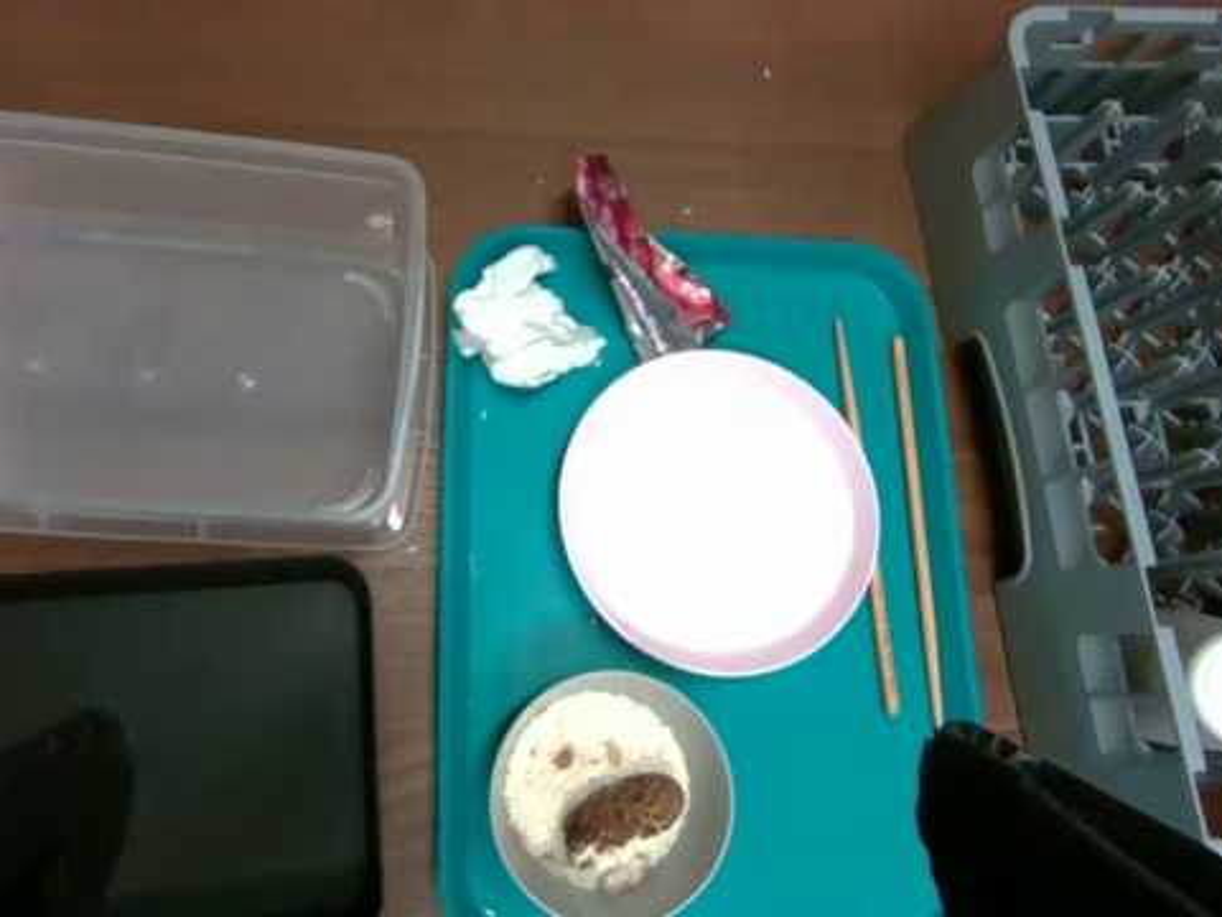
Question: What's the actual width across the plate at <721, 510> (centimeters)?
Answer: ~19cm

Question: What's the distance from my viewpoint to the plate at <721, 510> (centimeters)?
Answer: ~48cm

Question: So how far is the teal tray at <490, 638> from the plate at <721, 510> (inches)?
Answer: ~6in

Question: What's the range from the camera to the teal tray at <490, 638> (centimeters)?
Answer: ~46cm

